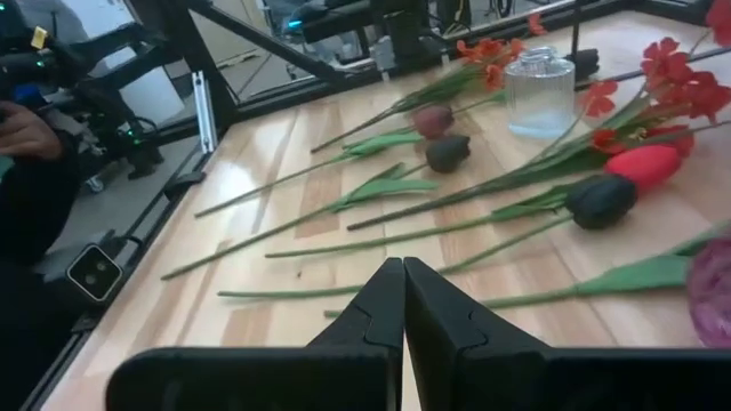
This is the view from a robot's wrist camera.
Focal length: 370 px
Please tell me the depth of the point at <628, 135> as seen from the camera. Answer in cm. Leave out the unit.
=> 30.2
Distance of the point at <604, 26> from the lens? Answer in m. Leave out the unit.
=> 0.576
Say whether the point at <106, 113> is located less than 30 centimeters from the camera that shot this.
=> no
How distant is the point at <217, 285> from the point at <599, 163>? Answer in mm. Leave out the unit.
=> 348
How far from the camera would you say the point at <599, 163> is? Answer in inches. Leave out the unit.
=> 12.2
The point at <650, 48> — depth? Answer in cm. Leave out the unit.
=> 34.9
